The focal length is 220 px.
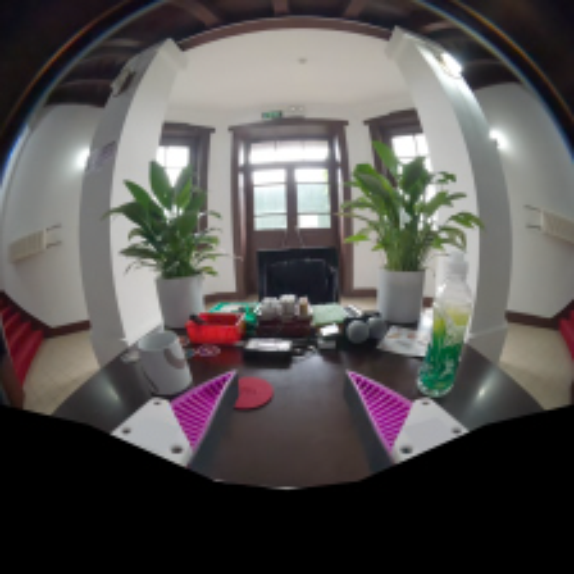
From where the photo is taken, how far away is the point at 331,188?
3437mm

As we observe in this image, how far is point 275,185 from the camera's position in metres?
3.502

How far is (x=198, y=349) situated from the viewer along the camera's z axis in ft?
1.632

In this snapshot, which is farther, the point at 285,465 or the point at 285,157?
the point at 285,157

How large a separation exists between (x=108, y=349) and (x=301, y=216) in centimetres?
329.4

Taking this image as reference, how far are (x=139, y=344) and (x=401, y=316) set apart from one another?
0.663 metres

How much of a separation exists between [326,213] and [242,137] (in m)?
1.977

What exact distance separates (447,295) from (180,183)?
0.669 metres

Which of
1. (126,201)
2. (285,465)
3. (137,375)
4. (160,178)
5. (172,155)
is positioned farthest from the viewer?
(172,155)

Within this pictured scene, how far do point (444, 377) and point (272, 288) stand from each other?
3.007ft

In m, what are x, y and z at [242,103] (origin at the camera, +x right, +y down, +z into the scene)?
(-0.765, -3.005, 2.696)

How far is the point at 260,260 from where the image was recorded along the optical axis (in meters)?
1.192

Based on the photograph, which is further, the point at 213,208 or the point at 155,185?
the point at 213,208

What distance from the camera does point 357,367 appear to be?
0.409m

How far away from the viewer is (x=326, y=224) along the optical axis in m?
3.610

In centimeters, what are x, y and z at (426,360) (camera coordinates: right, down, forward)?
(22.1, 11.9, 29.3)

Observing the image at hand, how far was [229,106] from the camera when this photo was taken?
2715 millimetres

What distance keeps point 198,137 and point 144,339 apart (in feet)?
12.849

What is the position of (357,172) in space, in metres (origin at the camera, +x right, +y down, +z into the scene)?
(0.207, -0.339, 0.590)

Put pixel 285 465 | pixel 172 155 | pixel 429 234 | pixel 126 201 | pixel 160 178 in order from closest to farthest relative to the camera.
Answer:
pixel 285 465
pixel 160 178
pixel 429 234
pixel 126 201
pixel 172 155

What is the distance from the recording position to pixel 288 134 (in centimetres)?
322.7

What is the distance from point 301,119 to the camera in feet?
9.398

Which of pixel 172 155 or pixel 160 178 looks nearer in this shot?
pixel 160 178
